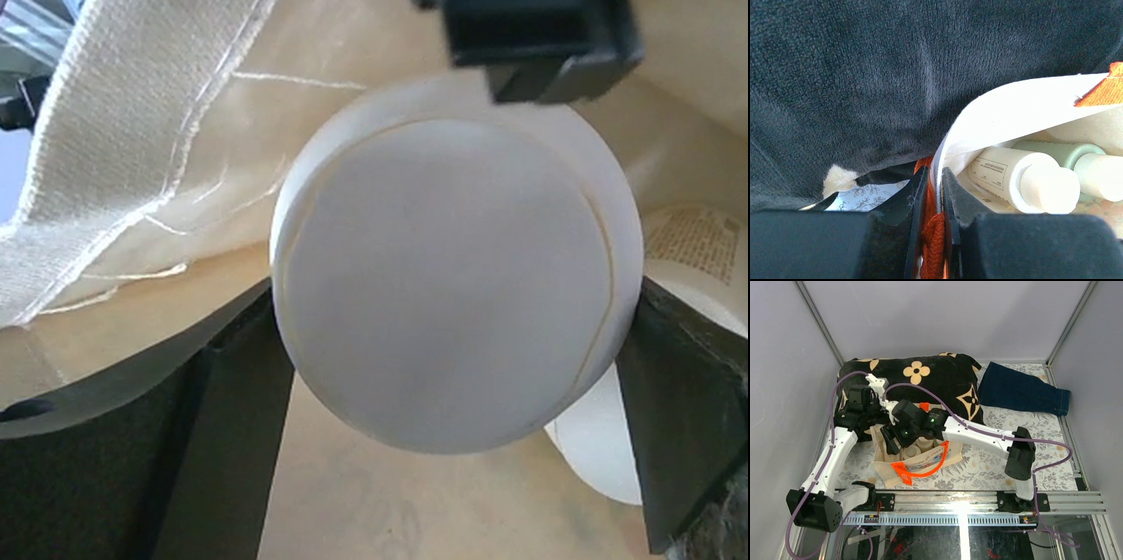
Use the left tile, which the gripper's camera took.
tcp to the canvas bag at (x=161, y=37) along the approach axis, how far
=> Estimated 0.010 m.
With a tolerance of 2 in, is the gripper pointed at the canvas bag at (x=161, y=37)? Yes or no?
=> no
